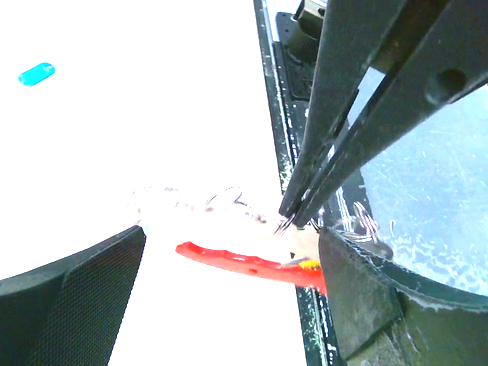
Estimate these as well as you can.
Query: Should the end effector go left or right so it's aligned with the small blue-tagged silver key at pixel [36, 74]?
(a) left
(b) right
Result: a
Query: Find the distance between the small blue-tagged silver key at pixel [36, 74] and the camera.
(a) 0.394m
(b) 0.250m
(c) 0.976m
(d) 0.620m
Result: a
